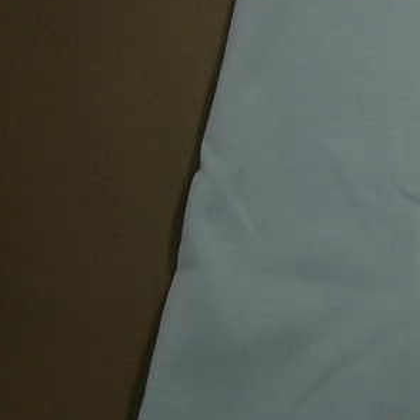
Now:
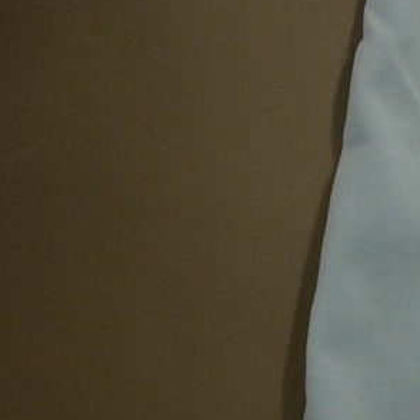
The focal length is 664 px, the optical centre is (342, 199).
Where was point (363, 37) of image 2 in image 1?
[199, 169]
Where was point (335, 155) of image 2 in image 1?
[169, 275]
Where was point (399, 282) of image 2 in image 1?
[222, 389]
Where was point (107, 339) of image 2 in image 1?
out of view
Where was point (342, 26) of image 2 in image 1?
[181, 158]
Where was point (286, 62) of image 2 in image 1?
[127, 191]
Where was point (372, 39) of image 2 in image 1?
[206, 171]
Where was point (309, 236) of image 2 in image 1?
[141, 349]
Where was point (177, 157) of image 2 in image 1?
[21, 280]
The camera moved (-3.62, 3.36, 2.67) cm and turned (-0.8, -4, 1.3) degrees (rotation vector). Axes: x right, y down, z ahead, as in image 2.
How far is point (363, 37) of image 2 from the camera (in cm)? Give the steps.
In image 1: (199, 169)
Lens distortion: small
Without the rotation = (199, 169) rotated by (0.8, 4, -1.3) degrees = (246, 163)
Parallax in y = 163 - 37 = 126 px
Pixels from centre = 163 - 199 = -36 px
Depth = (focal length × move down - pixels from centre × move ahead) / parallax = (664 × 3.36 - (-36) × 2.67) / 126 = (2231.04 - (-96.12)) / 126 = 2327.16 / 126 = 18.5 cm
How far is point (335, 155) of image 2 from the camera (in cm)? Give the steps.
In image 1: (169, 275)
Lens distortion: small
Without the rotation = (169, 275) rotated by (0.8, 4, -1.3) degrees = (220, 268)
Parallax in x = 220 - 335 = -115 px
Pixels from centre = 220 - 342 = -122 px
Depth = (focal length × move right - pixels from centre × move ahead) / parallax = (664 × (-3.62) - (-122) × 2.67) / (-115) = (-2403.68 - (-325.74)) / (-115) = -2077.94 / (-115) = 18.1 cm
